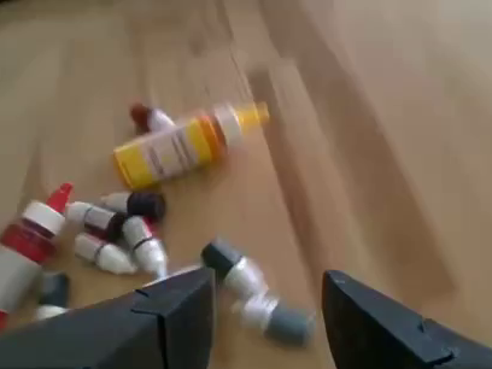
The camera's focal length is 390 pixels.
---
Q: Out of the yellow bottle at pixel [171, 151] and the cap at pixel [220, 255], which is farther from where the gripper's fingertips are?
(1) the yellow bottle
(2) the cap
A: 1
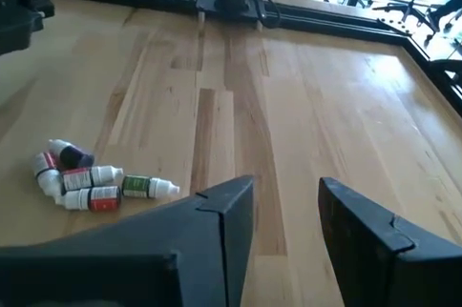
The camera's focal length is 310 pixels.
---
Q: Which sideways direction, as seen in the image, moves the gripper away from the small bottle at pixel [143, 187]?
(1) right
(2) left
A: 1
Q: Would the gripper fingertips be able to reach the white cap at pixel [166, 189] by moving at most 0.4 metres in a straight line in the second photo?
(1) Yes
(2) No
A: 1
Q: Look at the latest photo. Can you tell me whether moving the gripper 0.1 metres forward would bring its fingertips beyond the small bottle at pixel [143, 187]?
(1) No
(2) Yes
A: 1
